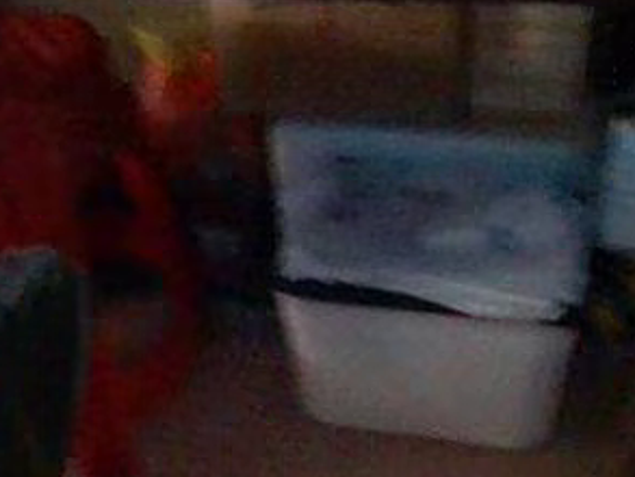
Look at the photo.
1. Does the surface at (202, 59) appear deeper in the image than the surface at (488, 241)? True or false?
true
2. 1900 mm — is the surface at (380, 148) closer than that to the camera? True or false?
true
3. Find the depth of the surface at (456, 20). (Unit: millimeters)
988
4. How far from the surface at (384, 445) is the surface at (102, 454)? (Unit: millimeters)
330
5. Using depth, how far is the surface at (202, 59) from the surface at (380, 148)? (Unit: millimeters)
246
6. Looking at this photo, what's the depth of the surface at (102, 454)? (Unit: millimeters)
956
